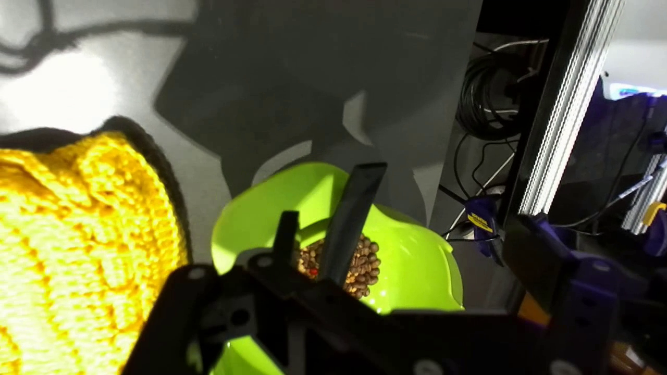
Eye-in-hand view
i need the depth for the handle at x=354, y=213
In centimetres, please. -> 18.7
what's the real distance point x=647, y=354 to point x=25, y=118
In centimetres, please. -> 28.9
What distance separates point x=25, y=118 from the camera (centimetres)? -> 20.8
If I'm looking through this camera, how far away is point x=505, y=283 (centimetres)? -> 238.2
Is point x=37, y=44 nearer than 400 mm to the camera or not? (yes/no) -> Yes
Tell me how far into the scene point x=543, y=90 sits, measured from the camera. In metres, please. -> 0.491
